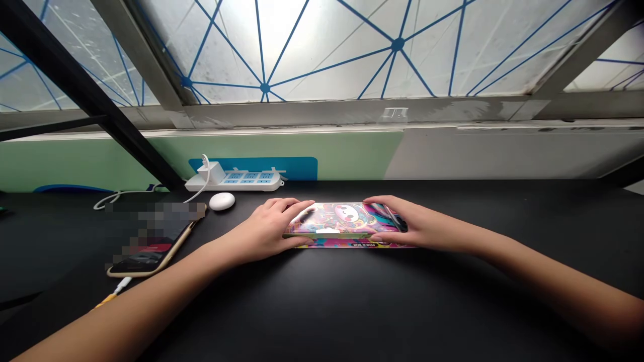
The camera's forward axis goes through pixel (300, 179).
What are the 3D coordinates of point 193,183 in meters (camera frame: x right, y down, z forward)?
(-0.268, 0.013, 0.398)

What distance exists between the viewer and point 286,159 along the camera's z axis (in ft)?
1.38

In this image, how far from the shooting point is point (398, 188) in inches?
16.53

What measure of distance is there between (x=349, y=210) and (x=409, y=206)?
9.3cm

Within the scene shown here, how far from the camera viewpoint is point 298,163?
0.42m

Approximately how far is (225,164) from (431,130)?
0.51 m

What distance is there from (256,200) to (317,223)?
17.7 centimetres

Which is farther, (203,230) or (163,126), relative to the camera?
(163,126)

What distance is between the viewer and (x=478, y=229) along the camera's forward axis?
201 millimetres

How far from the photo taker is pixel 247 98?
372 millimetres

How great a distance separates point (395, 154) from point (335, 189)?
7.35 inches

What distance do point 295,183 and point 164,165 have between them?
34.7cm

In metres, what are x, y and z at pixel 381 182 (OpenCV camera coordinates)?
(0.220, 0.012, 0.435)

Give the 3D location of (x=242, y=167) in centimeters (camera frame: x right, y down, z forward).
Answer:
(-16.3, -4.5, 44.2)

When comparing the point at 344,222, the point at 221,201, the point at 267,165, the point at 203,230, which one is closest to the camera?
the point at 344,222

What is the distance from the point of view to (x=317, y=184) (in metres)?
0.46

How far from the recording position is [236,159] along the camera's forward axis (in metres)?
0.42

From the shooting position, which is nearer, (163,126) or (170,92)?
(170,92)

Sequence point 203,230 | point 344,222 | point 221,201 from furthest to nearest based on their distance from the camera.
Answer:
point 221,201 > point 203,230 > point 344,222

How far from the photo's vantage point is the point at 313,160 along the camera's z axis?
41.0 cm

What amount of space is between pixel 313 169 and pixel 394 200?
22.1 centimetres

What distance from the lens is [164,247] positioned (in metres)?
0.27
